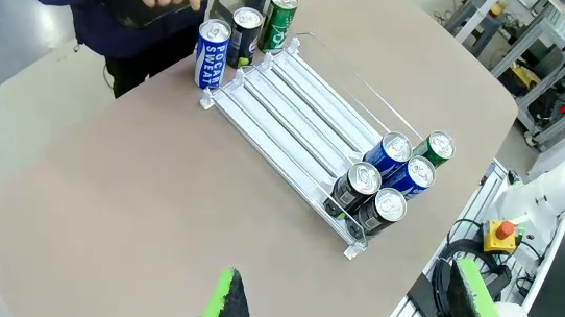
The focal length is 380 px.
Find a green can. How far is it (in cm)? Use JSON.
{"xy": [438, 147], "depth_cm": 59.4}
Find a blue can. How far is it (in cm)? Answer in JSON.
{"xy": [392, 152], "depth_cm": 55.8}
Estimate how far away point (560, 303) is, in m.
0.831
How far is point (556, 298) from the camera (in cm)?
83.4
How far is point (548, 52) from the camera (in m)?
2.377
